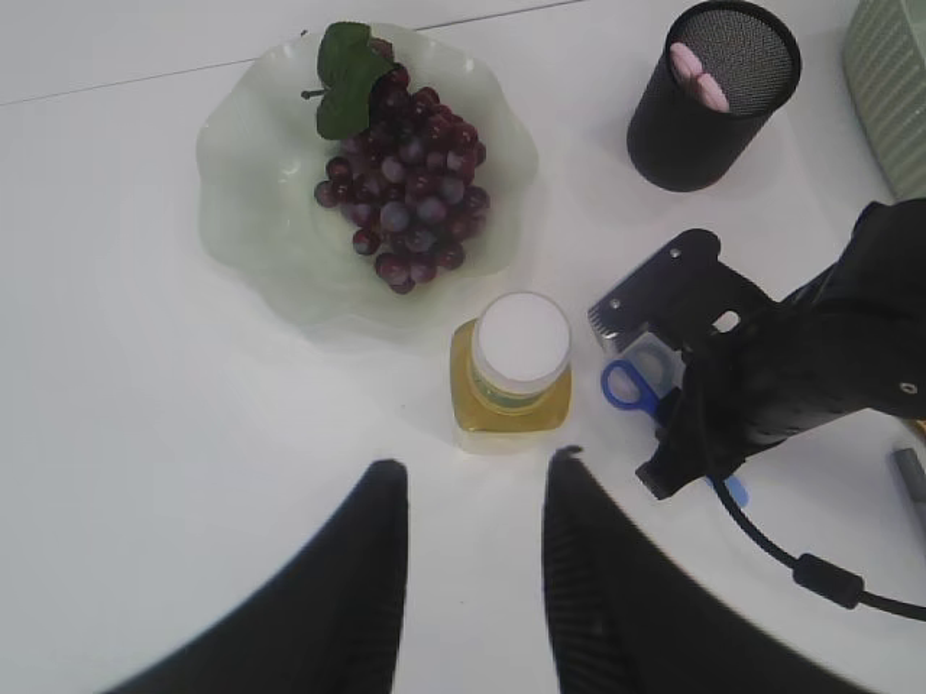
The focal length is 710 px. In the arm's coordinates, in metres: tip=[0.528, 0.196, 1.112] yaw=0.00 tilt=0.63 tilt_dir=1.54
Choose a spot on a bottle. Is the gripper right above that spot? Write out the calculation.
Bottle: at (510, 354)
Going straight down, the gripper lands at: (456, 512)
Gap right in the image ≈ 0.018 m
Gap up in the image ≈ 0.060 m
Image right, in the arm's axes = (cos(yaw), sin(yaw)) = (cos(0.00), sin(0.00)) = (1.000, 0.000)
Image up, in the arm's axes = (-sin(yaw), cos(yaw)) = (0.000, 1.000)
Move = gap right × image right + gap up × image up = 0.018 × (1.000, 0.000) + 0.060 × (0.000, 1.000) = (0.018, 0.060) m
Target = tip + move = (0.528, 0.196) + (0.018, 0.060) = (0.546, 0.256) m
Length of the move = √(0.018² + 0.060²) = 0.063 m
Lined up (within 0.02 m)? 0.063 ≥ 0.02, so no
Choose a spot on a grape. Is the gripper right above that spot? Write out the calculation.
Grape: at (326, 198)
Going straight down, the gripper lands at: (456, 512)
Gap right in the image ≈ -0.093 m
Gap up in the image ≈ 0.208 m
Image right, in the arm's axes = (cos(yaw), sin(yaw)) = (cos(0.00), sin(0.00)) = (1.000, 0.000)
Image up, in the arm's axes = (-sin(yaw), cos(yaw)) = (0.000, 1.000)
Move = gap right × image right + gap up × image up = -0.093 × (1.000, 0.000) + 0.208 × (0.000, 1.000) = (-0.093, 0.208) m
Target = tip + move = (0.528, 0.196) + (-0.093, 0.208) = (0.435, 0.404) m
Length of the move = √((-0.093)² + 0.208²) = 0.228 m
Lined up (within 0.02 m)? 0.228 ≥ 0.02, so no
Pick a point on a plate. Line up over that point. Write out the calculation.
Plate: at (262, 155)
Going straight down, the gripper lands at: (456, 512)
Gap right in the image ≈ -0.138 m
Gap up in the image ≈ 0.238 m
Image right, in the arm's axes = (cos(yaw), sin(yaw)) = (cos(0.00), sin(0.00)) = (1.000, 0.000)
Image up, in the arm's axes = (-sin(yaw), cos(yaw)) = (0.000, 1.000)
Move = gap right × image right + gap up × image up = -0.138 × (1.000, 0.000) + 0.238 × (0.000, 1.000) = (-0.138, 0.238) m
Target = tip + move = (0.528, 0.196) + (-0.138, 0.238) = (0.390, 0.434) m
Length of the move = √((-0.138)² + 0.238²) = 0.275 m
Already lined up (within 0.02 m)? 0.275 ≥ 0.02, so no
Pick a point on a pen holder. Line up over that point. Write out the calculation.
Pen holder: at (728, 71)
Going straight down, the gripper lands at: (456, 512)
Gap right in the image ≈ 0.164 m
Gap up in the image ≈ 0.267 m
Image right, in the arm's axes = (cos(yaw), sin(yaw)) = (cos(0.00), sin(0.00)) = (1.000, 0.000)
Image up, in the arm's axes = (-sin(yaw), cos(yaw)) = (0.000, 1.000)
Move = gap right × image right + gap up × image up = 0.164 × (1.000, 0.000) + 0.267 × (0.000, 1.000) = (0.164, 0.267) m
Target = tip + move = (0.528, 0.196) + (0.164, 0.267) = (0.692, 0.463) m
Length of the move = √(0.164² + 0.267²) = 0.313 m
Already lined up (within 0.02 m)? 0.313 ≥ 0.02, so no
